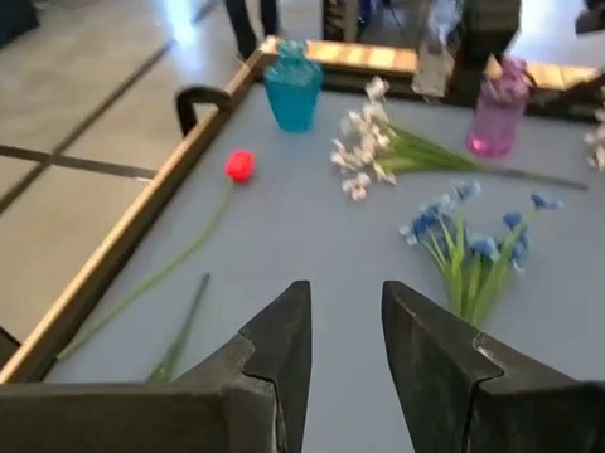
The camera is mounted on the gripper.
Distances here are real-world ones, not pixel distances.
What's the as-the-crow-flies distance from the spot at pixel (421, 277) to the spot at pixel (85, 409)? 44.3 centimeters
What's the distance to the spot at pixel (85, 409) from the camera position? 3.6 centimeters
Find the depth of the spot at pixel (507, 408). 5.0 centimeters
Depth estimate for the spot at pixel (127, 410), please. 3.6 centimeters
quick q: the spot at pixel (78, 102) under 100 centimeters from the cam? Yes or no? no
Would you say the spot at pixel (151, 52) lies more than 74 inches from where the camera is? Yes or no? yes
